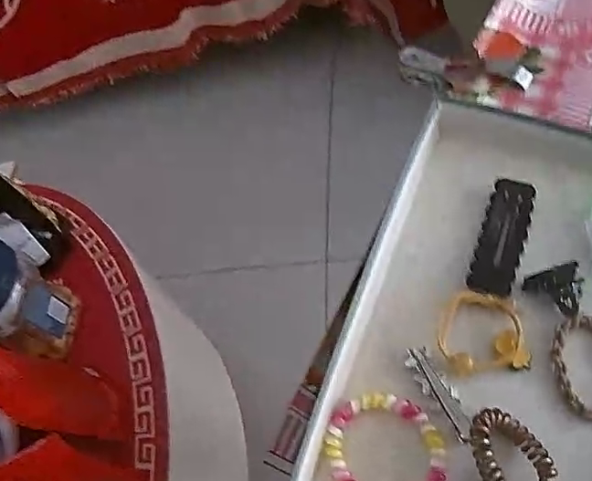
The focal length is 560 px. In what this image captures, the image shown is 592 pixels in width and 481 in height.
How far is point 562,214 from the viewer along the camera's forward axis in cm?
33.4

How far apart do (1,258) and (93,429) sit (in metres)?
0.197

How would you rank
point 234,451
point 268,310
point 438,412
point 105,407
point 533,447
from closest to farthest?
1. point 533,447
2. point 438,412
3. point 105,407
4. point 234,451
5. point 268,310

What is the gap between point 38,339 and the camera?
0.569 meters

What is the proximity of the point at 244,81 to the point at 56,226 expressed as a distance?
2.262 ft

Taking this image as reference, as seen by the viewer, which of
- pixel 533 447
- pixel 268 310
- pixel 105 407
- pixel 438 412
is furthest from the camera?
pixel 268 310

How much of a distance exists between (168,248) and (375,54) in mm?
595

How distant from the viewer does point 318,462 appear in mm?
292

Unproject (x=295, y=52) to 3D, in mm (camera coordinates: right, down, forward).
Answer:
(-14, -428, 1235)

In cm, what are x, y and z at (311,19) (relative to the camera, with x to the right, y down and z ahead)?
(1.9, -52.8, 127.4)

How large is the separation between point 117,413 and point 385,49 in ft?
3.130

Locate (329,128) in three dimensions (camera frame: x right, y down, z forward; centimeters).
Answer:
(6.1, -22.4, 111.1)

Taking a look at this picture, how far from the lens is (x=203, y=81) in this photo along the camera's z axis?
4.111ft

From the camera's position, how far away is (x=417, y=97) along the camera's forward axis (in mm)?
1113

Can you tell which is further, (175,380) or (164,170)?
(164,170)

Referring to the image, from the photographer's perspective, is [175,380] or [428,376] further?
[175,380]

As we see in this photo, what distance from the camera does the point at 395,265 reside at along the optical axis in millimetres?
344

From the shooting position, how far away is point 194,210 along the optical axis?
3.597 feet

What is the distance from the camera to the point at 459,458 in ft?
0.906

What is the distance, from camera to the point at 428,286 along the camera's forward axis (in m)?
0.331

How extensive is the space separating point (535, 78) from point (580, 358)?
0.232 meters

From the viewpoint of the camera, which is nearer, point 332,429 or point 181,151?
point 332,429

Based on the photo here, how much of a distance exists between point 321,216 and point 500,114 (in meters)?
0.676
